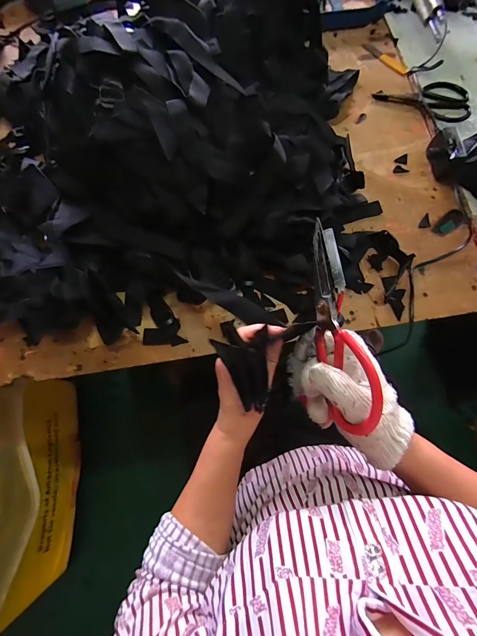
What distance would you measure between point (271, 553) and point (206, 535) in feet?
0.374

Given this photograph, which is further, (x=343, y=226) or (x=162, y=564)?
(x=343, y=226)

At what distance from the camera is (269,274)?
1.606 ft

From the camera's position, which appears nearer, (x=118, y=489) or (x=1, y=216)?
(x=1, y=216)

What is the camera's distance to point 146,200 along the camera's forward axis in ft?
1.357

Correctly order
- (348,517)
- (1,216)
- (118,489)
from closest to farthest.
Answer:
(348,517) < (1,216) < (118,489)

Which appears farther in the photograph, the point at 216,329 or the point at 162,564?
the point at 216,329

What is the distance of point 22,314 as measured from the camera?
0.456m

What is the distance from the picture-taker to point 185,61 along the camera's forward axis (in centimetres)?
39.9

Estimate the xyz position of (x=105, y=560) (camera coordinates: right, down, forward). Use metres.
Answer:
(-0.454, 0.827, 1.039)

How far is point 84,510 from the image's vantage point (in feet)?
3.533

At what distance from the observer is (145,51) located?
0.393 meters

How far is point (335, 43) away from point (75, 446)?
1.307m

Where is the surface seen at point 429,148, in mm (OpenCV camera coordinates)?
(334, -298, 530)

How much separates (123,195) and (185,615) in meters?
0.458

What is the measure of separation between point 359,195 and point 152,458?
113.9 centimetres

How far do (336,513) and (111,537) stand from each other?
3.707 ft

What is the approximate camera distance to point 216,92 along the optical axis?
41.7cm

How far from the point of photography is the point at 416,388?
109.1 cm

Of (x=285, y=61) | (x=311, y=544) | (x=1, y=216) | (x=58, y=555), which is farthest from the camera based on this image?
(x=58, y=555)

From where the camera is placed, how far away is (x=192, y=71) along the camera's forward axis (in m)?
0.402

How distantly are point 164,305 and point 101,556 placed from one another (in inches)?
41.82

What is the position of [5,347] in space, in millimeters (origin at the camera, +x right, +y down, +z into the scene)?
(-359, 46, 472)
